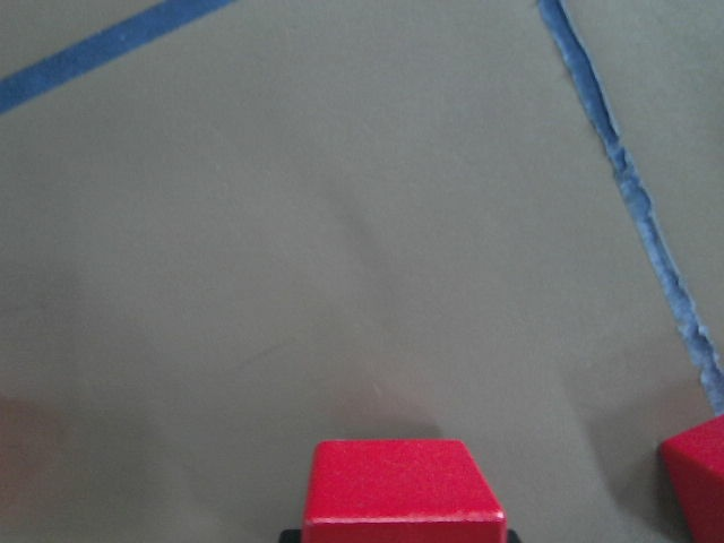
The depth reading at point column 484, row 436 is 7.4 inches.
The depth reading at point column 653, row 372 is 7.4 inches.
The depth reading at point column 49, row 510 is 7.2 inches.
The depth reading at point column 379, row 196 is 7.2 inches.
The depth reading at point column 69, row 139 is 7.0 inches.
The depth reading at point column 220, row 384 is 7.2 inches.
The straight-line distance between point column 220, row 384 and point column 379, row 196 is 3.4 inches.
